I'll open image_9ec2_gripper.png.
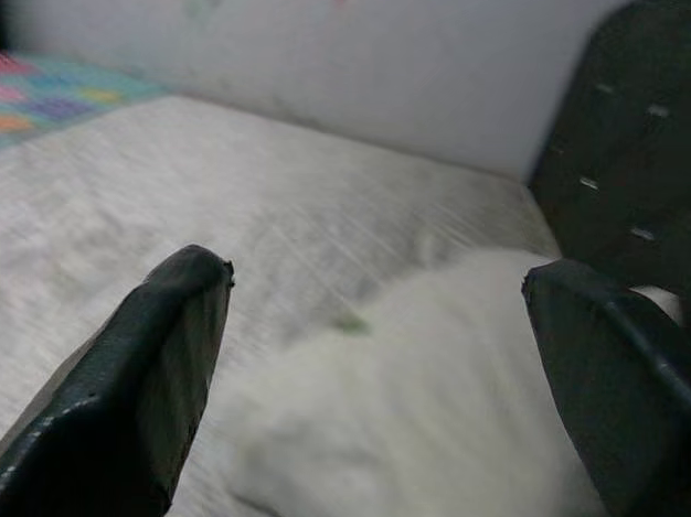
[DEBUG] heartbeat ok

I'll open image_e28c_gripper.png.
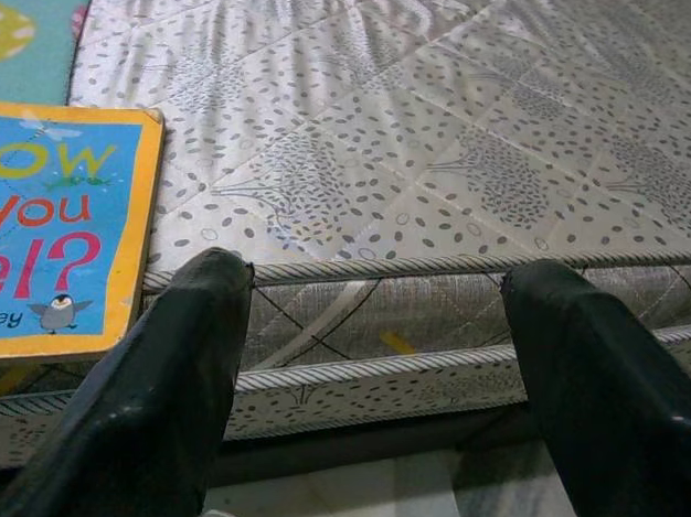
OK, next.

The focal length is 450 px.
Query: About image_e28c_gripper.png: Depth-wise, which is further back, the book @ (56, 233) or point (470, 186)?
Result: Point (470, 186)
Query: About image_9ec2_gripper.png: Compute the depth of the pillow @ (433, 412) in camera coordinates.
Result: 39.2 centimetres
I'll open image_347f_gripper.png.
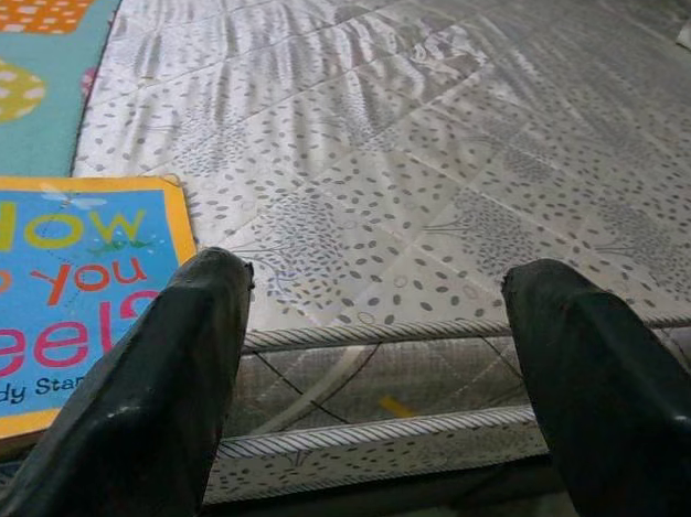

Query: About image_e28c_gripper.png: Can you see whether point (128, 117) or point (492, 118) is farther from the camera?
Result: Point (492, 118)
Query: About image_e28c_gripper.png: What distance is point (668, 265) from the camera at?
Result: 32.6 centimetres
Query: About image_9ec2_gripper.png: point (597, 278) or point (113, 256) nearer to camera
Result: Point (597, 278)
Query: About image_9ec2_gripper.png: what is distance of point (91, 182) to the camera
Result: 90.7 centimetres
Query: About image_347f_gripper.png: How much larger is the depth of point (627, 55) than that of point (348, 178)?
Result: 36.3 centimetres
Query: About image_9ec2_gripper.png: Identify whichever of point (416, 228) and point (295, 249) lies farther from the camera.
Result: Point (416, 228)
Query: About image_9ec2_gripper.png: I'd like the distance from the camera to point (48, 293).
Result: 62.5 centimetres
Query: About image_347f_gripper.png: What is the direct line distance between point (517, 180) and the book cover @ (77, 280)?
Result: 36.5 centimetres
